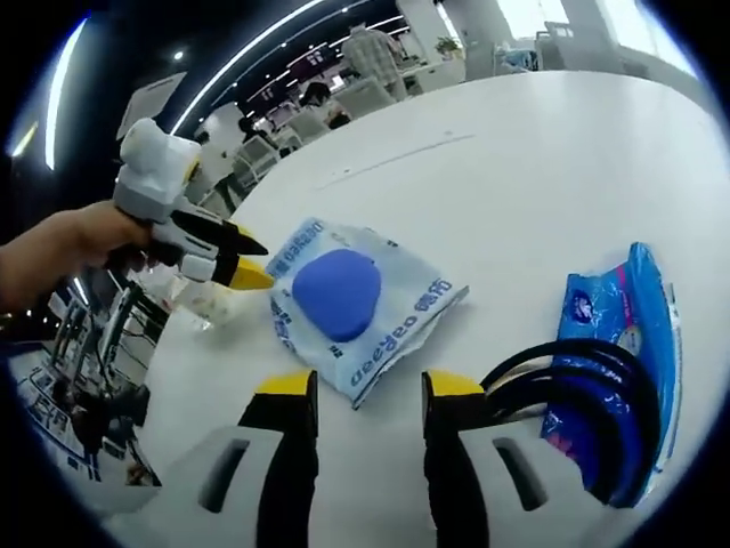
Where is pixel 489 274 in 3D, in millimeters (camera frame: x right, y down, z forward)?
(87, 3, 159)

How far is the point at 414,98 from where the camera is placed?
68.6cm

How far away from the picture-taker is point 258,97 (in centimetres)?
258.3

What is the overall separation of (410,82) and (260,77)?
3.49m

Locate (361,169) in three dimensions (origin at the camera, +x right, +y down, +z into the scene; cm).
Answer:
(-1.5, -17.6, 39.9)

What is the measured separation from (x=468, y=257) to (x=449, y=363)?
85mm

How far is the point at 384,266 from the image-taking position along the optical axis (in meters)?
0.19

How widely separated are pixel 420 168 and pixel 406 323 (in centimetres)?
24.2

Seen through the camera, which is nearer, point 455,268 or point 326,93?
point 455,268

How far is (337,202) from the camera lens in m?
0.35

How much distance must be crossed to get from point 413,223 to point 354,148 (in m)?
0.38

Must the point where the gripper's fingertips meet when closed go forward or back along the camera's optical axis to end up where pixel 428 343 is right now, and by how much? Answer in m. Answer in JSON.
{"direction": "forward", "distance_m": 0.021}

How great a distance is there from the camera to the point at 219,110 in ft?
11.90

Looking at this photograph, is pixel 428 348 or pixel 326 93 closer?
pixel 428 348

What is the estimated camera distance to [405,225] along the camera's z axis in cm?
24.1

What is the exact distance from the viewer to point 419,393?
129 mm

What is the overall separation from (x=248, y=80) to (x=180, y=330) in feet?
18.17

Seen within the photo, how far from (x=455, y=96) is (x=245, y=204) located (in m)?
0.73

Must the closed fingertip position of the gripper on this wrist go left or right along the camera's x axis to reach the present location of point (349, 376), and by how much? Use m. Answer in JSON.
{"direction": "left", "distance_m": 0.024}

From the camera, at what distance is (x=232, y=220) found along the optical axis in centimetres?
65.7

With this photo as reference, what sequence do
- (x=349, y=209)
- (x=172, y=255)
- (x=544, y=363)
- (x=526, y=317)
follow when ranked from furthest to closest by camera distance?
(x=349, y=209), (x=172, y=255), (x=526, y=317), (x=544, y=363)

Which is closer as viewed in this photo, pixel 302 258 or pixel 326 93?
pixel 302 258

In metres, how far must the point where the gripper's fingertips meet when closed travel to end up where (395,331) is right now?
0.03

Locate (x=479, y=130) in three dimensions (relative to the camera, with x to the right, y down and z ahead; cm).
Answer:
(17.9, -22.6, 31.6)

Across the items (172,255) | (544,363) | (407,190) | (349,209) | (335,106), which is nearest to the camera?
(544,363)

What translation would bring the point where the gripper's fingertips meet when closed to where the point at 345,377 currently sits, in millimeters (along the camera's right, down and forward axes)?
(-27, 15, 18)

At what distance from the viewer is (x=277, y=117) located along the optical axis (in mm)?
2854
